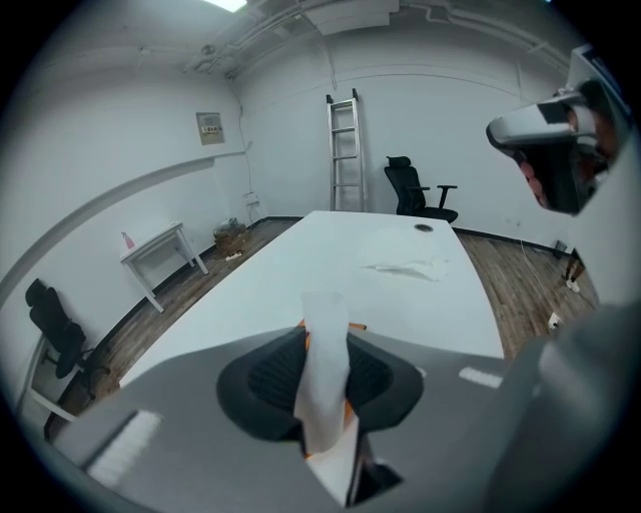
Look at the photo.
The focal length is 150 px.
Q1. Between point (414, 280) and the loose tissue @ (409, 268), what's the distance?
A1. 32 millimetres

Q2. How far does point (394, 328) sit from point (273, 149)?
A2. 2653 millimetres

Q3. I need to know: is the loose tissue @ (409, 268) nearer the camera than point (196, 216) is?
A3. Yep

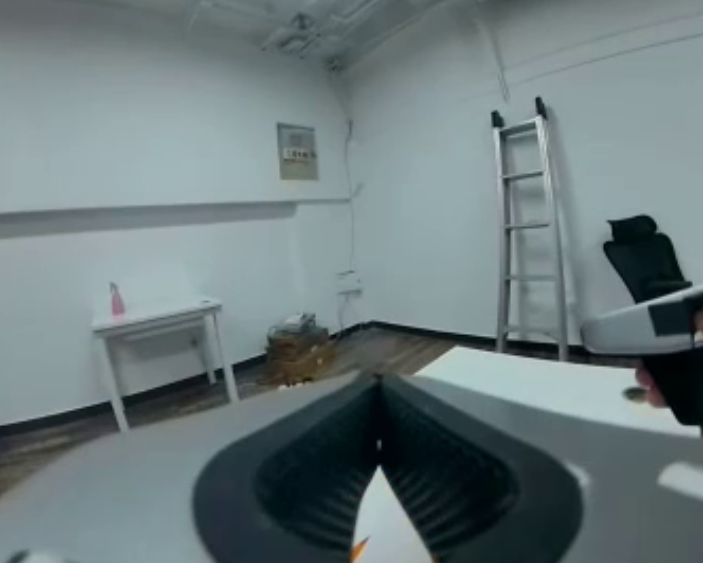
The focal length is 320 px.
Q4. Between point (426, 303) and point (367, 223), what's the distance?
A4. 964 millimetres

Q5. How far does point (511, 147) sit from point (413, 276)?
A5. 1347 millimetres

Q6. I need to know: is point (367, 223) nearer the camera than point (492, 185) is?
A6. Nope

